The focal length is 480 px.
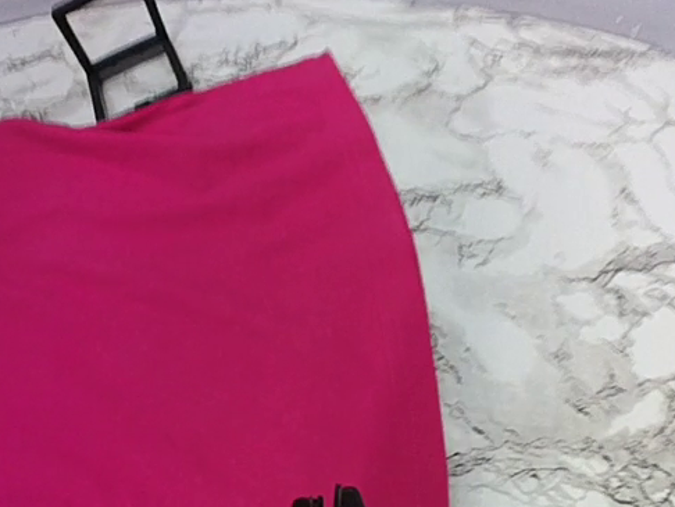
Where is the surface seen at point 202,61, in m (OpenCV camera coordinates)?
(-0.097, -0.141, 0.322)

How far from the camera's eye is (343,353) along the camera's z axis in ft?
0.727

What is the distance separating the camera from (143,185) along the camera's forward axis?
270 millimetres

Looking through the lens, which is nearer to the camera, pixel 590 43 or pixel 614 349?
pixel 614 349

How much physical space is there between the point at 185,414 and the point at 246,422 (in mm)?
30

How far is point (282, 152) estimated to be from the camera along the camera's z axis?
0.906 ft

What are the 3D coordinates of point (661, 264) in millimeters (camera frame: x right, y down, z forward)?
(191, 4, 238)

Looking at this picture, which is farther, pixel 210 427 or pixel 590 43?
pixel 590 43

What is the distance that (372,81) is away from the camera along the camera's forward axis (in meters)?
0.304

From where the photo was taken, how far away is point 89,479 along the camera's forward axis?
19.4cm

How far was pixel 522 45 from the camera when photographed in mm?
321

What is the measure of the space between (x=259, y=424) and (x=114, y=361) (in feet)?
0.271

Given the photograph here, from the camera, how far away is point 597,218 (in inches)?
9.95

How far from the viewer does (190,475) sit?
7.71 inches

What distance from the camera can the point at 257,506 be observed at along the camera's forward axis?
190 mm

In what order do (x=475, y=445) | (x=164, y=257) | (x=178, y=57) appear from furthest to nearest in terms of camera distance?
(x=178, y=57) → (x=164, y=257) → (x=475, y=445)

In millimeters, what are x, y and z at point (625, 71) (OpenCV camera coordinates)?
(226, -143, 311)

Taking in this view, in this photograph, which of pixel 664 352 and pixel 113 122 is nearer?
pixel 664 352

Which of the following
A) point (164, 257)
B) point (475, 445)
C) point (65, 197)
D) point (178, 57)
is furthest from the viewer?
point (178, 57)

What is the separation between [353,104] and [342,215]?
0.082 meters

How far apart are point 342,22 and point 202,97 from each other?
12.3 cm

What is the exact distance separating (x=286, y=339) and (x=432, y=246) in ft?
0.293

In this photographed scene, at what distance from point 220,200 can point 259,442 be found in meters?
0.133
